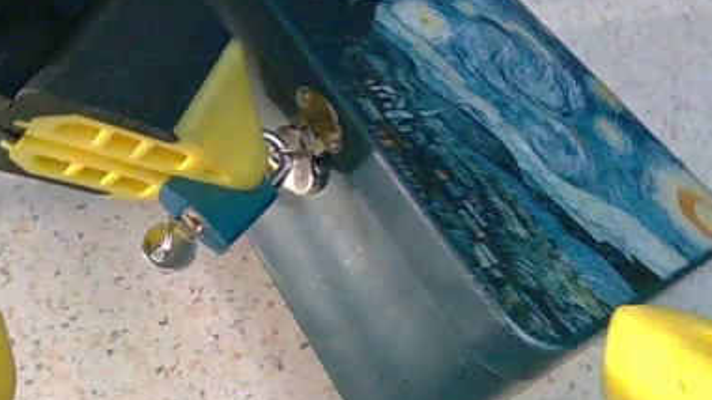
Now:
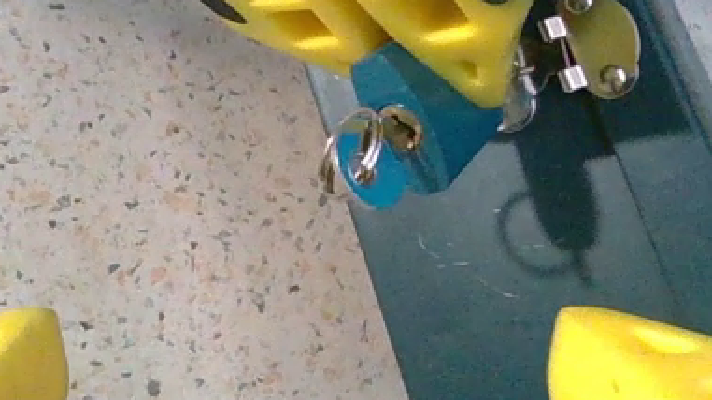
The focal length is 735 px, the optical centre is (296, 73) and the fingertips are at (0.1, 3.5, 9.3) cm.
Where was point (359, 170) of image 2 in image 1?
[162, 254]
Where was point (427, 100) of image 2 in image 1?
[205, 200]
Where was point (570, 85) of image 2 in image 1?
[318, 151]
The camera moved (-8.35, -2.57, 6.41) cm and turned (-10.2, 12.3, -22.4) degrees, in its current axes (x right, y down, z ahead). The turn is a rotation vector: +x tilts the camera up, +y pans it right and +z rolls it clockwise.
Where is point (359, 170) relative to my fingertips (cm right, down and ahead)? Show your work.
Match in image 1: (162, 254)
Lens distortion: small
With the camera's turn undone = (162, 254) rotated by (10.2, -12.3, 22.4) degrees = (-40, 32)
Parallax in x = -40 − 359 = -399 px
Pixels from centre = -40 − 296 = -336 px
Depth = (focal length × move right − pixels from centre × move ahead) / parallax = (735 × (-8.35) − (-336) × 6.41) / (-399) = (-6137.25 − (-2153.76)) / (-399) = -3983.49 / (-399) = 10.0 cm
Right of the camera = (x − centre x) × depth / focal length = (359 − 296) × 10.0 / 735 = 0.9 cm
Down from the camera = (y − centre y) × depth / focal length = (170 − 73) × 10.0 / 735 = 1.3 cm
Offset = (right, down, depth) − fingertips = (0.9, 1.3, 10.0) − (0.1, 3.5, 9.3) = (0.8, -2.2, 0.7) cm
Would the fingertips close on that exact spot? no
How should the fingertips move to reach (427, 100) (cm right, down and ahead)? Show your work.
Match in image 1: (205, 200)
Lens distortion: small
With the camera's turn undone = (205, 200) rotated by (10.2, -12.3, 22.4) degrees = (25, -4)
Parallax in x = 25 − 427 = -402 px
Pixels from centre = 25 − 296 = -271 px
Depth = (focal length × move right − pixels from centre × move ahead) / parallax = (735 × (-8.35) − (-271) × 6.41) / (-402) = (-6137.25 − (-1737.11)) / (-402) = -4400.14 / (-402) = 10.9 cm
Right of the camera = (x − centre x) × depth / focal length = (427 − 296) × 10.9 / 735 = 1.9 cm
Down from the camera = (y − centre y) × depth / focal length = (100 − 73) × 10.9 / 735 = 0.4 cm
Offset = (right, down, depth) − fingertips = (1.9, 0.4, 10.9) − (0.1, 3.5, 9.3) = (1.8, -3.1, 1.6) cm
Would the fingertips close on that exact spot? no
